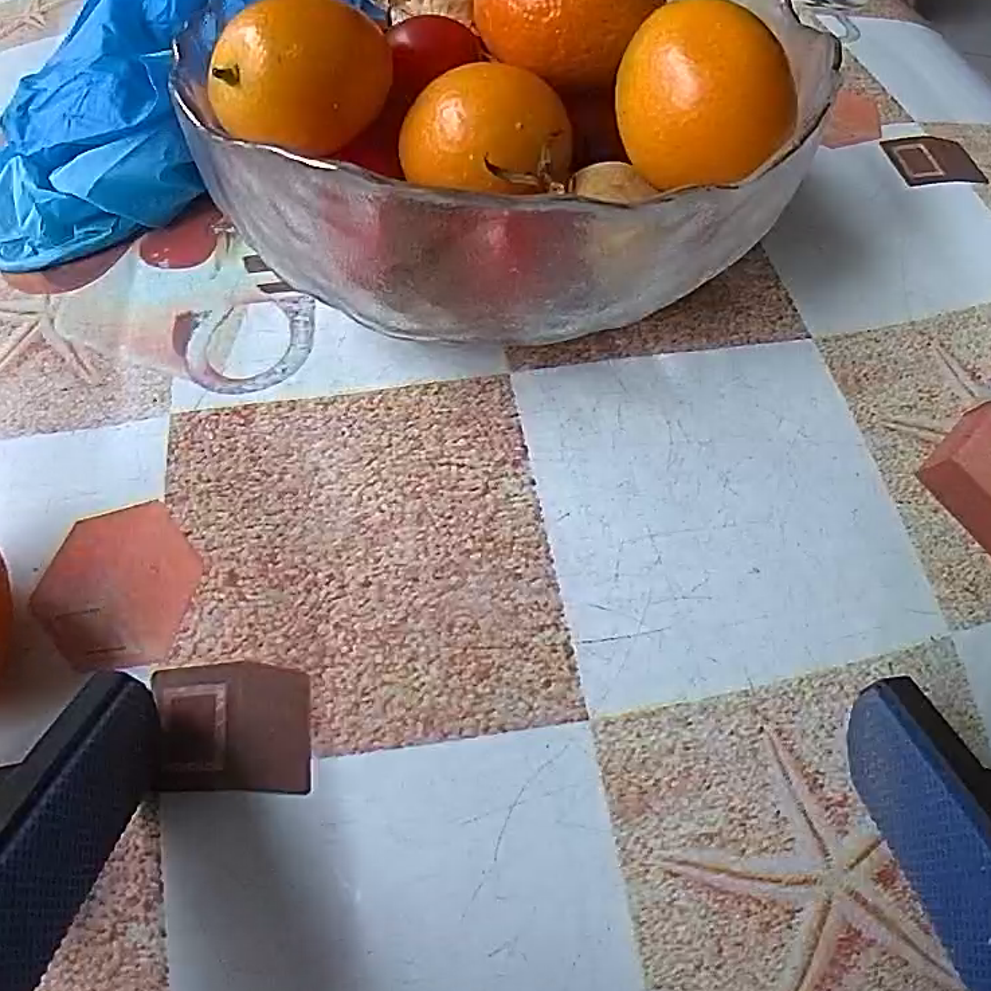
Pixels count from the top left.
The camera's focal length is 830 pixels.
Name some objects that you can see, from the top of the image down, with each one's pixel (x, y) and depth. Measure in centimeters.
red cherry tomato: [423, 49], 15.5 cm
orange fruit: [478, 126], 14.0 cm

